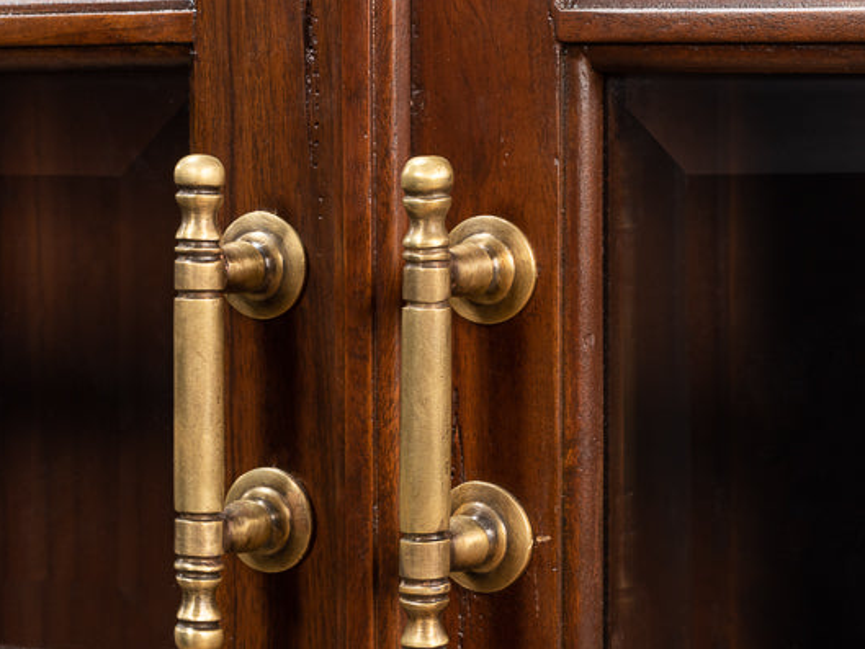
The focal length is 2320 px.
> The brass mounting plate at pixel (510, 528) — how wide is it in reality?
3.0 cm
